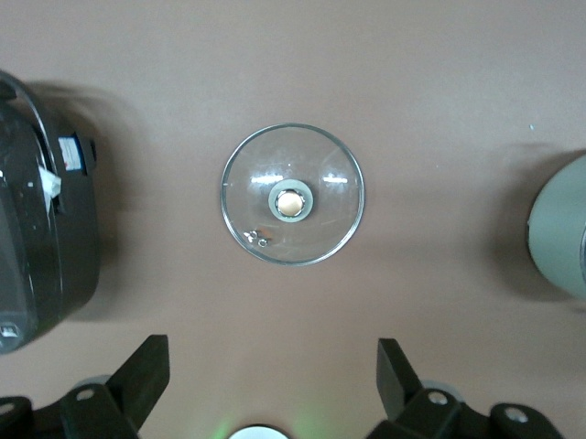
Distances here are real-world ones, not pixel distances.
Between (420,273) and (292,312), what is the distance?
238 millimetres

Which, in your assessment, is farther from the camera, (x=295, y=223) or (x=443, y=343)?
(x=443, y=343)

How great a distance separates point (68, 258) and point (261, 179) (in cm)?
30.6

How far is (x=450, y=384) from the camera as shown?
66.8 cm

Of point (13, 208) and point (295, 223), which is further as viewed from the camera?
point (295, 223)

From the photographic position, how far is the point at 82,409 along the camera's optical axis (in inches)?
3.83

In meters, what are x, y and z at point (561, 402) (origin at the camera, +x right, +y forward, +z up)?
(0.506, 0.672, -0.342)

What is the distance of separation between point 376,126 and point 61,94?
0.513m

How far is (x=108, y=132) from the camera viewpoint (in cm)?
58.1

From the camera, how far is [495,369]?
0.661m

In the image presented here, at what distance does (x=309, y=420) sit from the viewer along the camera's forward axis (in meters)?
0.690

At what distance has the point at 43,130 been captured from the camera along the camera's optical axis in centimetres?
44.9

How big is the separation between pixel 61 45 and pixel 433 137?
0.609 m

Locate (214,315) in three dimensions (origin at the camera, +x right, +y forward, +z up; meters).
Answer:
(-0.148, 0.648, -0.168)

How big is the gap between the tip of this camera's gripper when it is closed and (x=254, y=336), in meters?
0.517

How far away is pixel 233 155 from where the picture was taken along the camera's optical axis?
583 mm

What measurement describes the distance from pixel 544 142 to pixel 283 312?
52.5 cm

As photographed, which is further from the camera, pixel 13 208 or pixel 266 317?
pixel 266 317

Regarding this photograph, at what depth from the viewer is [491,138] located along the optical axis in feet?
1.885

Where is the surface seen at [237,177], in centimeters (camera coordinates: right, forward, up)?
(-9.7, 59.2, 7.6)

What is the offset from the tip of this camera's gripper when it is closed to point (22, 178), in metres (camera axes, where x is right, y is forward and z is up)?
(-0.327, 0.269, 0.117)

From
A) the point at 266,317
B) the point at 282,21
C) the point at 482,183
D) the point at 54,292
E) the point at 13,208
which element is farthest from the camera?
the point at 266,317

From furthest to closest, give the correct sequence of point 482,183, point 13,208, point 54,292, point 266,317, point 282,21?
point 266,317
point 482,183
point 282,21
point 54,292
point 13,208

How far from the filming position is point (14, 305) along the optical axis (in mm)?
452

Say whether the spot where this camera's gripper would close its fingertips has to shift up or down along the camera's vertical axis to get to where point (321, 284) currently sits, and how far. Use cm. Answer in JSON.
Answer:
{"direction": "down", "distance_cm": 4.7}

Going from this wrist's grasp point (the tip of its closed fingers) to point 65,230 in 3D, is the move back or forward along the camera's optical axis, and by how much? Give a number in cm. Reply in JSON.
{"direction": "forward", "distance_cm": 32.3}

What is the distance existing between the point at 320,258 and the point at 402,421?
52.6 cm
